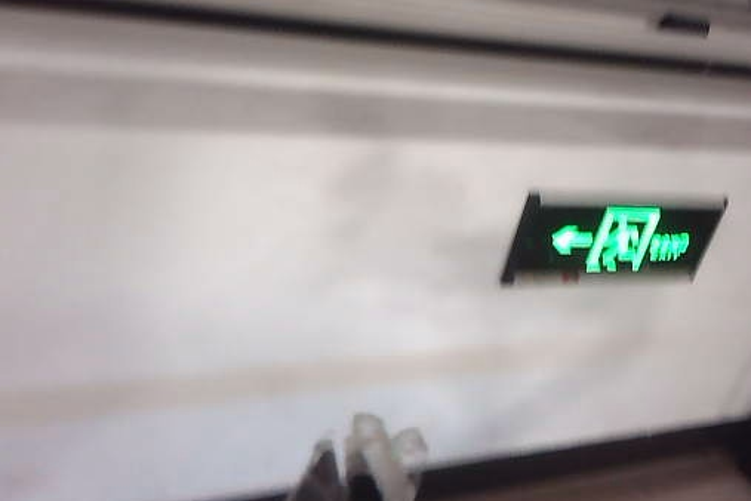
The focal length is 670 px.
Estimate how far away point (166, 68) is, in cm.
69.9
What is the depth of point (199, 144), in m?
0.752
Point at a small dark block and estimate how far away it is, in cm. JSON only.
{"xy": [683, 25], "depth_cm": 47.4}
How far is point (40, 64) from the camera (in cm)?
65.7
